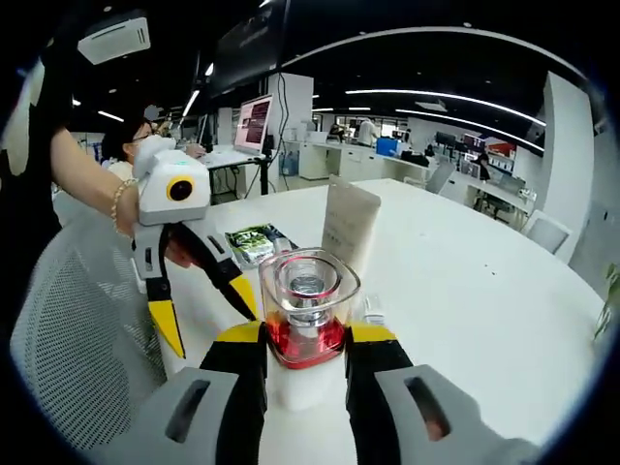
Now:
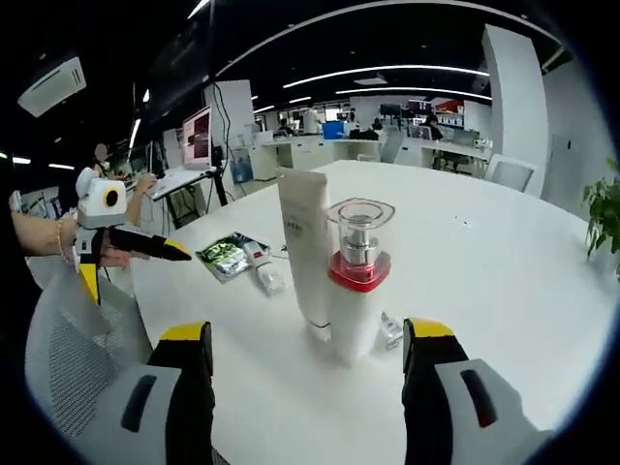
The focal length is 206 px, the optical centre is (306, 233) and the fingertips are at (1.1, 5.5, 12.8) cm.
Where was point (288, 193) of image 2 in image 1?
[336, 205]
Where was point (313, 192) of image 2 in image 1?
[363, 211]
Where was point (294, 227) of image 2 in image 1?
[333, 239]
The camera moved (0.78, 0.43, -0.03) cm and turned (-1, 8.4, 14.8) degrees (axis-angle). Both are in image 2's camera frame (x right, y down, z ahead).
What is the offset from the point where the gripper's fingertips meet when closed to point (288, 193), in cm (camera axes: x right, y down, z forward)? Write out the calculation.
Match in image 1: (336, 205)
Lens distortion: small
Without the rotation = (336, 205) rotated by (1, -8.4, -14.8) degrees = (297, 199)
Disparity in x = 297 - 288 = 9 px, too small to triangulate
Depth by eye ≈ 15.7 cm
Right of the camera = (x - centre x) · depth / focal length = (288 - 306) · 15.7 / 206 = -1.4 cm
Down from the camera = (y - centre y) · depth / focal length = (193 - 233) · 15.7 / 206 = -3.0 cm
From the fingertips = (right, down, depth) - fingertips = (-1.4, -3.0, 15.7) - (1.1, 5.5, 12.8) = (-2.5, -8.5, 2.9) cm
If I closed now, would that point be between the fingertips? no
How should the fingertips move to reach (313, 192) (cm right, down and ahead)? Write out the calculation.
Match in image 1: (363, 211)
Lens distortion: too large to triangulate
Depth by eye ≈ 13.4 cm
Right of the camera = (x - centre x) · depth / focal length = (313 - 306) · 13.4 / 206 = 0.5 cm
Down from the camera = (y - centre y) · depth / focal length = (192 - 233) · 13.4 / 206 = -2.7 cm
From the fingertips = (right, down, depth) - fingertips = (0.5, -2.7, 13.4) - (1.1, 5.5, 12.8) = (-0.6, -8.2, 0.6) cm
If I closed now, would that point be between the fingertips? no
